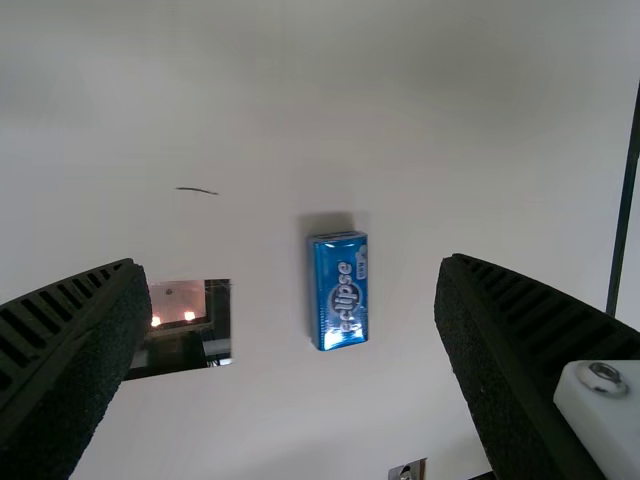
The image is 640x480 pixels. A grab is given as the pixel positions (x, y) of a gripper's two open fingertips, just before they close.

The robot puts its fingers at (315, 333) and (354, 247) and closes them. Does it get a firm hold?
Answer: No

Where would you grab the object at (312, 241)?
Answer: [[295, 295], [371, 281]]

